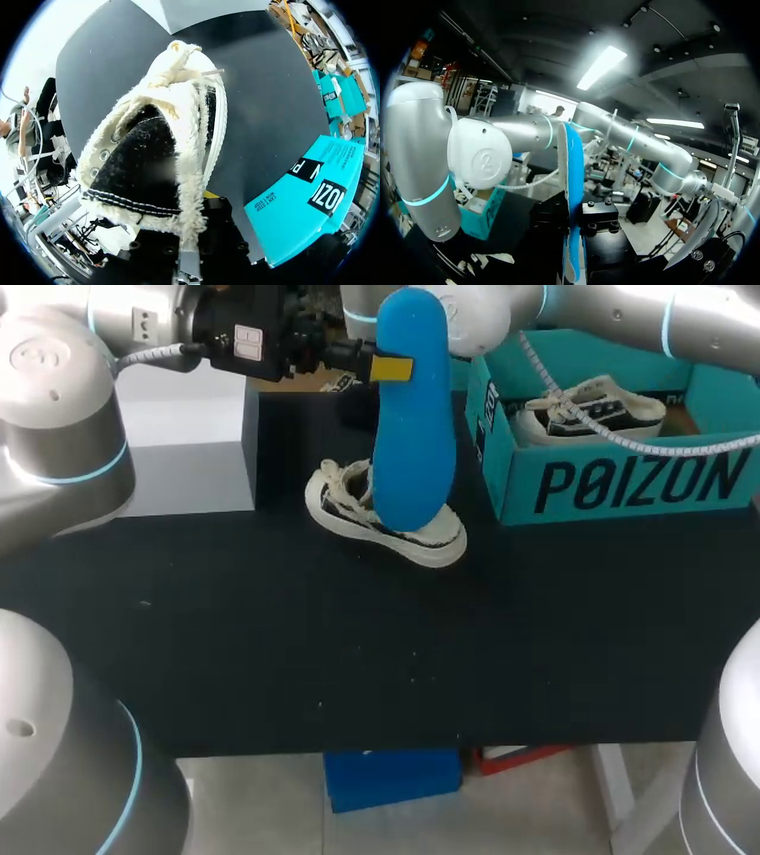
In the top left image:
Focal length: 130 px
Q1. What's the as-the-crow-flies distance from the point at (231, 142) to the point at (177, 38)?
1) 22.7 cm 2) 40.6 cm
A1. 1

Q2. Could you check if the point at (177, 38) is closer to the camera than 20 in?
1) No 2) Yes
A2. 2

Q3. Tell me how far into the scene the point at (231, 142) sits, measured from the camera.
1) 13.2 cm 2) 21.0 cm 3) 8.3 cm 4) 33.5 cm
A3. 2

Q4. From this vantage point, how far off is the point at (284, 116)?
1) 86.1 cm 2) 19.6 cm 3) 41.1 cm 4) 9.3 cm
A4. 2

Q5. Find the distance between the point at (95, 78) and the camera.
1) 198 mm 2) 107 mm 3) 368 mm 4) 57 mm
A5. 1

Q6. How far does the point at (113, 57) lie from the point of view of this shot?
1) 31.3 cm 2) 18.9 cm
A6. 2

